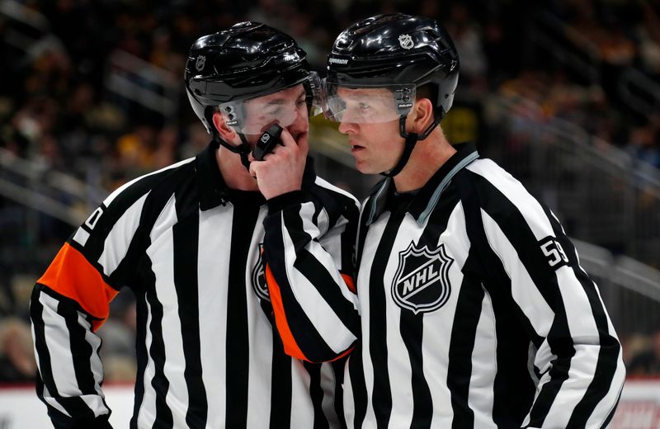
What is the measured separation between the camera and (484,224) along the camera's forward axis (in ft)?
15.7

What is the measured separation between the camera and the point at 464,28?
22.2 metres

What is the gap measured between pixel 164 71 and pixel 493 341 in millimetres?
16272

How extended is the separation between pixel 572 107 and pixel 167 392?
52.2 ft

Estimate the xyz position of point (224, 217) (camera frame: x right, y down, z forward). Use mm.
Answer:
(-329, 9, 5672)

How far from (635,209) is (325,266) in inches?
363

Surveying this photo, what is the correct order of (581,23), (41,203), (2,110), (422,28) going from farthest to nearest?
(581,23), (2,110), (41,203), (422,28)

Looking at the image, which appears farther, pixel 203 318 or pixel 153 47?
pixel 153 47

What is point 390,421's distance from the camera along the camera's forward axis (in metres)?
5.01

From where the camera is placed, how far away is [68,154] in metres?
17.3

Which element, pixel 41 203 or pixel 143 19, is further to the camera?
pixel 143 19

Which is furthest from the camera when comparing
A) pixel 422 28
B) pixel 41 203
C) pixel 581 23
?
pixel 581 23

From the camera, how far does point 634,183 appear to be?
14086 millimetres

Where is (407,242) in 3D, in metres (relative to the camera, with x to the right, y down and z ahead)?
(0.22, 0.08, 5.08)

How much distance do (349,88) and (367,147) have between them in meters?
0.19

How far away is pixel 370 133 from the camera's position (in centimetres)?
522

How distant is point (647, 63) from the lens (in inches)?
899

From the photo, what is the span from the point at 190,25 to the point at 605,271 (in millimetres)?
9943

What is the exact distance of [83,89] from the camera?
65.4 feet

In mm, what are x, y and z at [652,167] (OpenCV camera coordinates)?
(3335, -490, 18719)

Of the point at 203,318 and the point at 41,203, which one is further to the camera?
the point at 41,203

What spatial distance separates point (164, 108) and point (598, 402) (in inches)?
626

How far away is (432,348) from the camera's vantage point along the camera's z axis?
4.88m
